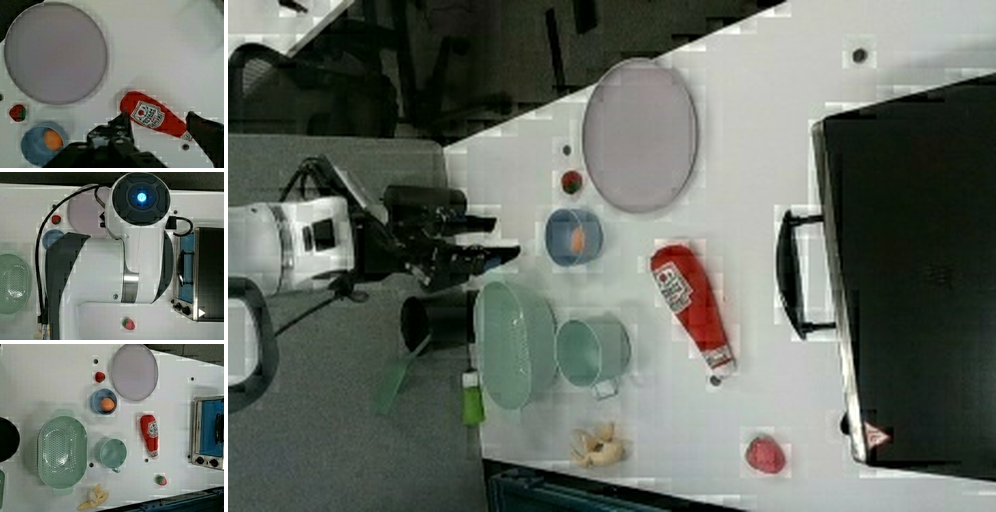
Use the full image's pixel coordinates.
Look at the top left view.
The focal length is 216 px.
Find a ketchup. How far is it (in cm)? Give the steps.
Location: (153, 117)
Edge pixels: (151, 128), (163, 105)
Apparent size = sqrt((163 - 151)^2 + (128 - 105)^2) = 26 px
Real size ≈ 6.1 cm
Distance from the camera = focal length * real size / apparent size = 216 * 6.1 / 26 = 50.7 cm
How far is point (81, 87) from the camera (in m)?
0.52
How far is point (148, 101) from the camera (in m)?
0.51
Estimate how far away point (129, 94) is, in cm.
51.2
